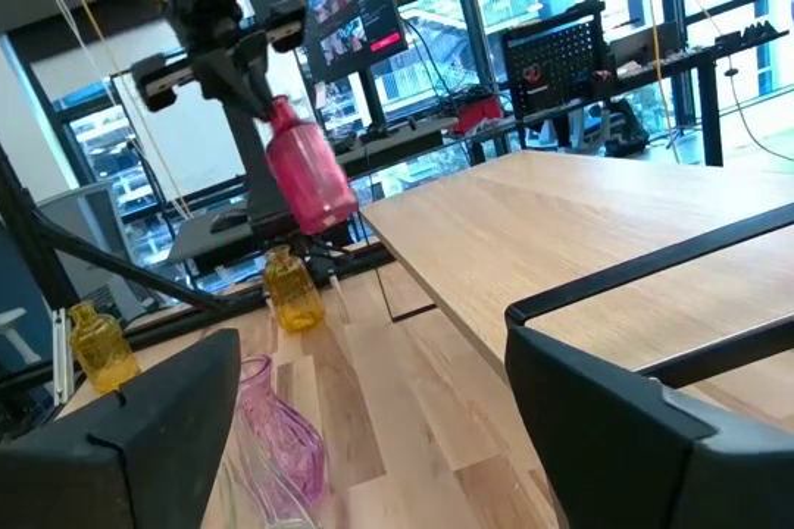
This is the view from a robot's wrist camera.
The purple vase at x=285, y=434: lateral and vertical shift needed to align the TCP? Answer in a sentence.
Answer: The planar move that aligns the end effector with the purple vase at x=285, y=434 is 2.1in to the left and 9.4in down.
If the end effector travels 4.8in straight along where it's pointed, does it stop short of the purple vase at x=285, y=434? (yes/no)
Answer: Yes.
